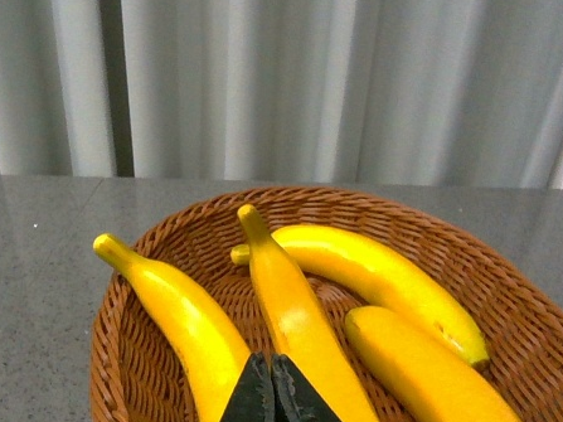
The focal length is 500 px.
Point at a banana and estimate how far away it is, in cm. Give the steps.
Position in the image: (341, 256)
Edges: (287, 226), (482, 335)
Span in pixels = √((482 − 287)² + (335 − 226)²) = 223 px
Physical span ≈ 16.0 cm
Depth = focal length × physical span ÷ span in pixels = 500 × 16.0 ÷ 223 = 35.9 cm
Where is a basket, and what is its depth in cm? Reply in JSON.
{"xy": [549, 369], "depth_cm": 26.4}
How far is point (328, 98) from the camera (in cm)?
58.7
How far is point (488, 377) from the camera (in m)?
0.298
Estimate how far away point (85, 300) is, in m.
0.395
